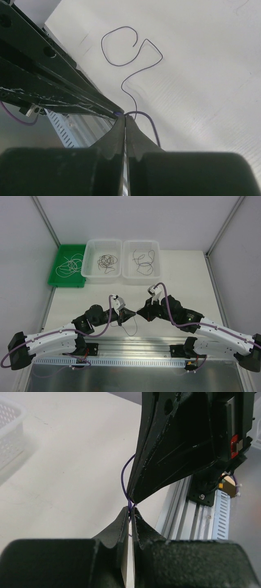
[request] I'd like the distance from the camera to the surface at column 199, row 81. Use mm.
[reply] 331
[request] Would the surface at column 1, row 76 be more than 300 mm from the camera in this shot? Return a boolean.
[reply] False
[request] What is the distance between the camera and the surface at column 160, row 125? Use mm.
[reply] 343
[request] what depth is the surface at column 167, row 12 at
Use mm.
[reply] 395
[request] What distance separates the surface at column 123, row 34 from the camera? Use mm.
[reply] 435
[request] Estimate how far from the lens the surface at column 32, row 17 is. Use mm.
[reply] 603
